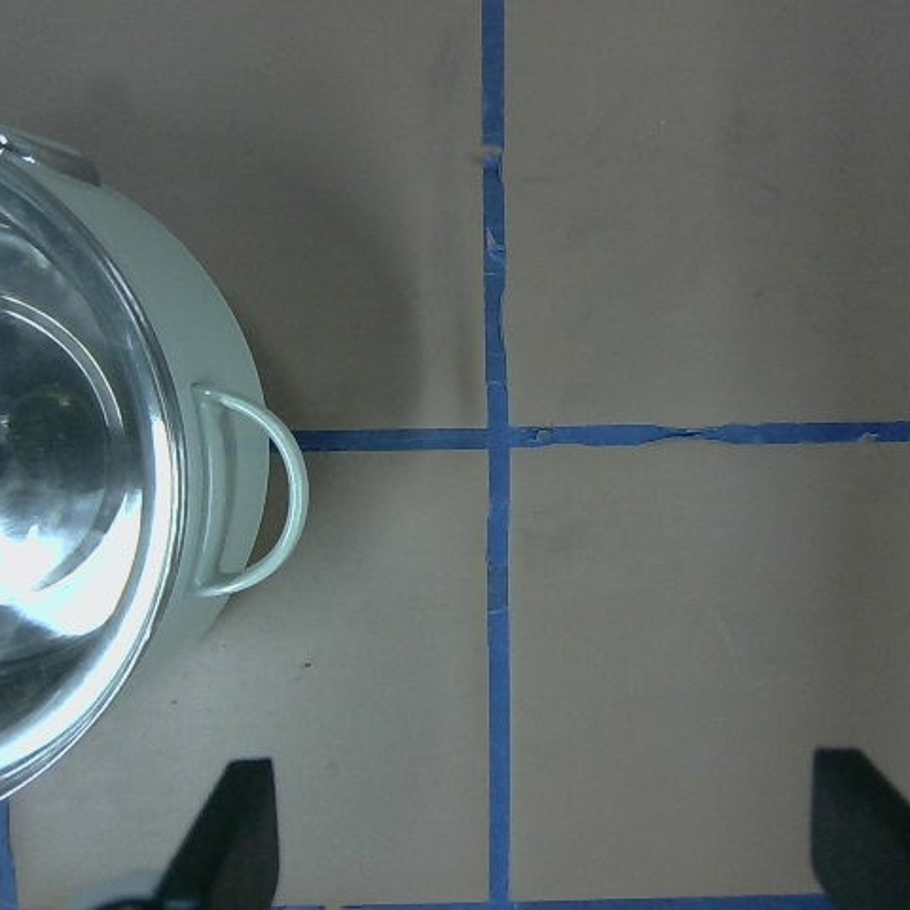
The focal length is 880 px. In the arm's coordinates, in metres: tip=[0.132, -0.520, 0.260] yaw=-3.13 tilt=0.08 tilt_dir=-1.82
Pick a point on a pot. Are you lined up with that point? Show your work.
Pot: at (213, 380)
Spot straight below the gripper: (488, 557)
Offset right in the image ≈ -0.100 m
Offset up in the image ≈ 0.080 m
Image right, in the arm's axes = (cos(yaw), sin(yaw)) = (cos(-3.13), sin(-3.13)) = (-1.000, -0.012)
Image up, in the arm's axes = (-sin(yaw), cos(yaw)) = (0.012, -1.000)
Move = offset right × image right + offset up × image up = -0.100 × (-1.000, -0.012) + 0.080 × (0.012, -1.000) = (0.101, -0.079) m
New position = tip + move = (0.132, -0.520) + (0.101, -0.079) = (0.233, -0.599) m
Length of the move = √(0.101² + (-0.079)²) = 0.128 m
Lined up (within 0.02 m)? 0.128 ≥ 0.02, so no
